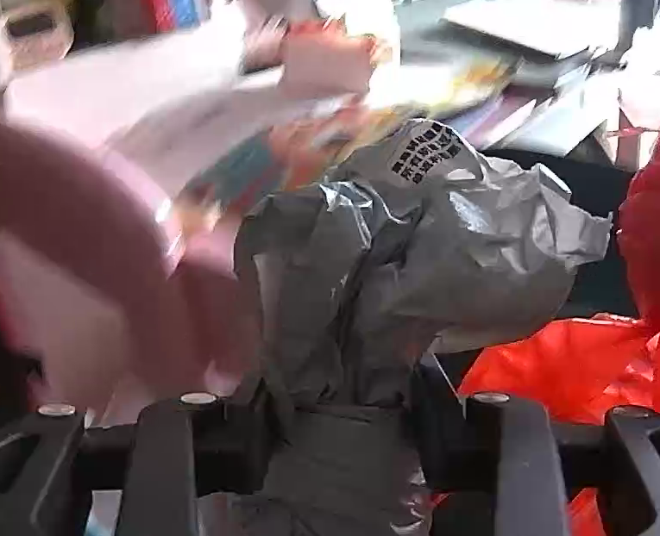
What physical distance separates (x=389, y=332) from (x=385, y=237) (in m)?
0.018

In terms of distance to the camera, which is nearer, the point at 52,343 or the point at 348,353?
the point at 348,353

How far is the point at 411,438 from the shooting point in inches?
4.68

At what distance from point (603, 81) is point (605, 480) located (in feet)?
2.766

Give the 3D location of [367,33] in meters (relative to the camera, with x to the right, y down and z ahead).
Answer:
(0.035, -0.220, 0.585)

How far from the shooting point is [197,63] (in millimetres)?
718

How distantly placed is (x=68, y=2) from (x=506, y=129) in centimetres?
48.6

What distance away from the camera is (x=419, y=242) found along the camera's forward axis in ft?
0.391

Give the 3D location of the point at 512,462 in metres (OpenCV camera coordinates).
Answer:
(0.024, 0.026, 0.081)

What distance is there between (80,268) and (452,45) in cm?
49.2

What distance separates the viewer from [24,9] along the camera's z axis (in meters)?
0.584

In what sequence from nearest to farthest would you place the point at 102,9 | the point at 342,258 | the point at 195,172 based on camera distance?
the point at 342,258
the point at 195,172
the point at 102,9

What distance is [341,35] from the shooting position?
0.577m

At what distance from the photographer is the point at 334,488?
119 millimetres

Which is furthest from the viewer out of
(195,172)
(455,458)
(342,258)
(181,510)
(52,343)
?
(52,343)

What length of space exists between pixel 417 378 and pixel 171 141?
19.42 inches

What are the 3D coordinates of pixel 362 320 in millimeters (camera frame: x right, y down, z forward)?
(6, 10, 118)

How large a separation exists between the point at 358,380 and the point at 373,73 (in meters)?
0.509

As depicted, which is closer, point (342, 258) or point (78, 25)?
point (342, 258)

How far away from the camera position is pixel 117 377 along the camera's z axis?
39.34 inches

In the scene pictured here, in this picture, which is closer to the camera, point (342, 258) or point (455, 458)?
point (455, 458)

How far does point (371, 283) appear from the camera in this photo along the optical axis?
119 millimetres

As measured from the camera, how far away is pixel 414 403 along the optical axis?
0.118m
